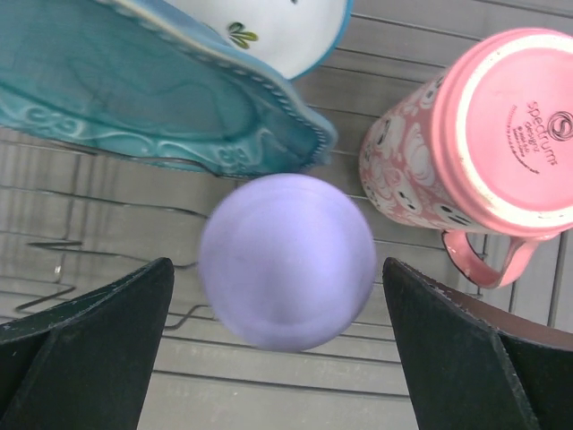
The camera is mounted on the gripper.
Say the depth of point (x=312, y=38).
184 mm.
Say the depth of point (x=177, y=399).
266 mm.
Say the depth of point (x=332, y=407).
275 mm.
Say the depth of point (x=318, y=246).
117 mm.
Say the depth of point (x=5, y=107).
189 mm.
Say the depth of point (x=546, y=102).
141 mm.
